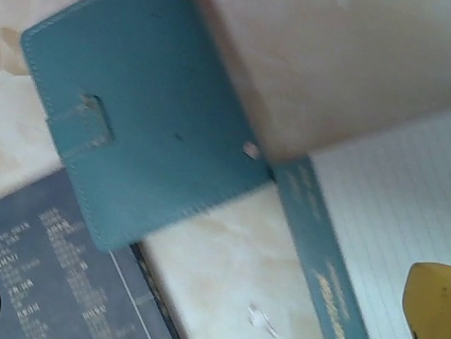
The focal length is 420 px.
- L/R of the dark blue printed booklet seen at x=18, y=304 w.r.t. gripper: left
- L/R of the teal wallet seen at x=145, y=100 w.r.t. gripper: left
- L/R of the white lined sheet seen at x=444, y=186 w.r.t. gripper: right
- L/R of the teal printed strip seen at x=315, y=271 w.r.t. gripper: right
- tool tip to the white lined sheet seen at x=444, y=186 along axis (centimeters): 7
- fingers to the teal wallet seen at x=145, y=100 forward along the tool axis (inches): 4
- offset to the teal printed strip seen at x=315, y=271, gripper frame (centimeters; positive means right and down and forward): 5, 5, 6
